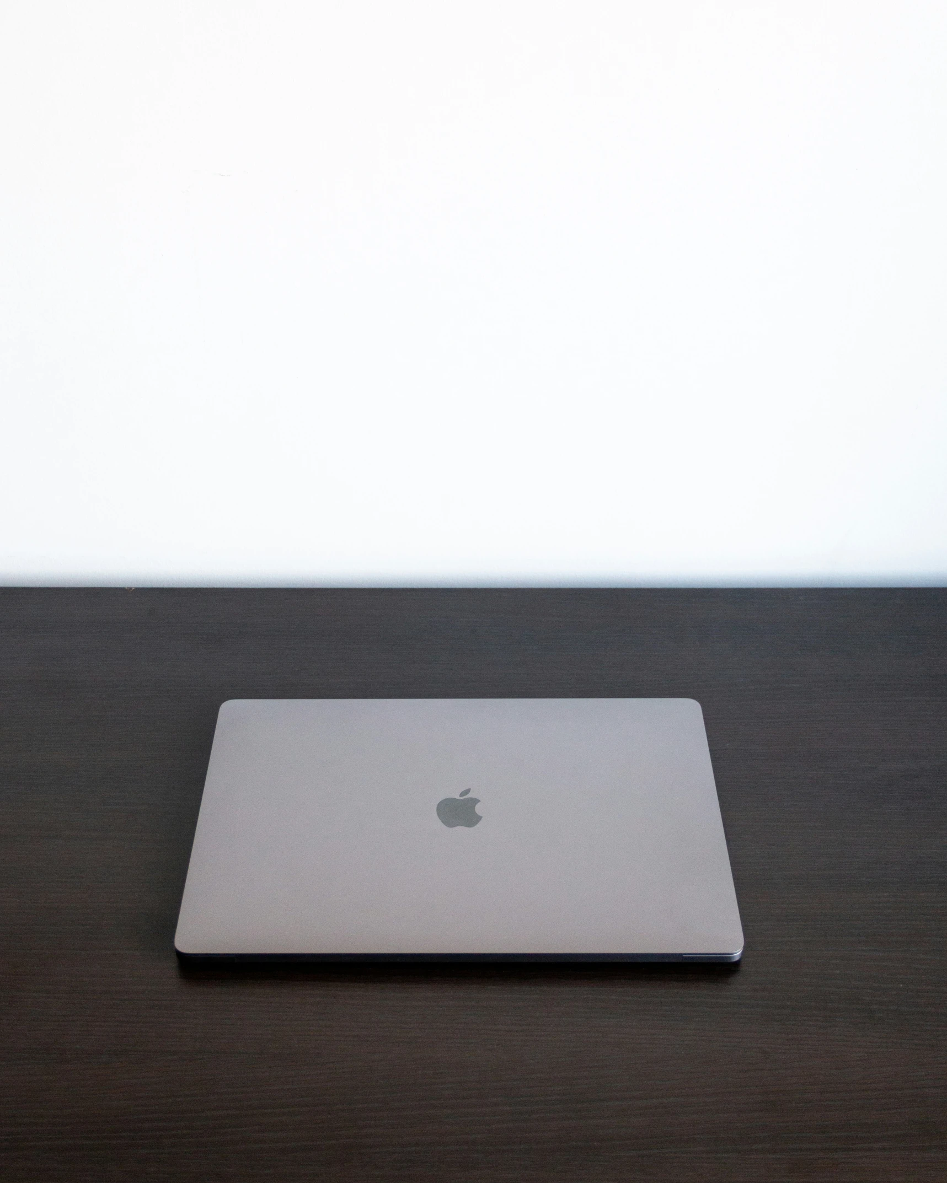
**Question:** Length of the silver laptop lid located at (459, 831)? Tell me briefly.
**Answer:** Probably 352 mm.

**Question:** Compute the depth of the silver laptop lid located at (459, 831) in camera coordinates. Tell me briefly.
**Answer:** 919 mm or so.

